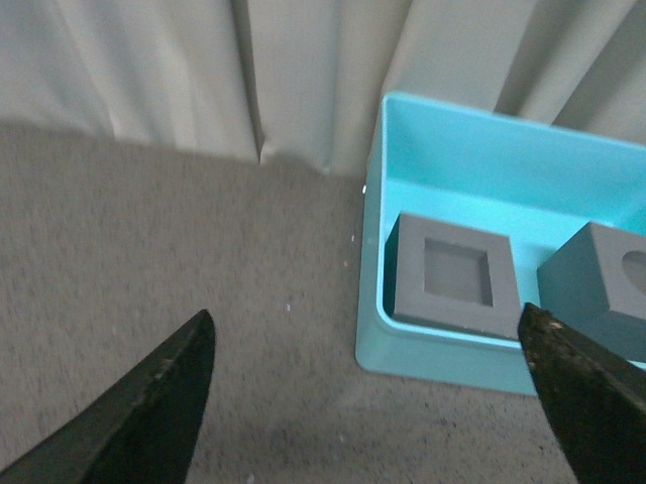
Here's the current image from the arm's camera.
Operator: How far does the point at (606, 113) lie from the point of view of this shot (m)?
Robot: Approximately 0.391 meters.
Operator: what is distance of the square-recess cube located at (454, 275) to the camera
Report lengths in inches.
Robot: Somewhere near 11.9 inches.
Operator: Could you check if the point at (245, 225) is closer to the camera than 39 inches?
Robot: yes
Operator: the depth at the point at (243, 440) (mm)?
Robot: It's 280 millimeters away.
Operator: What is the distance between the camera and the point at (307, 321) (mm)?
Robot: It's 342 millimeters away.
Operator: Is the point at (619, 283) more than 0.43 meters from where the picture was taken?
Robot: no
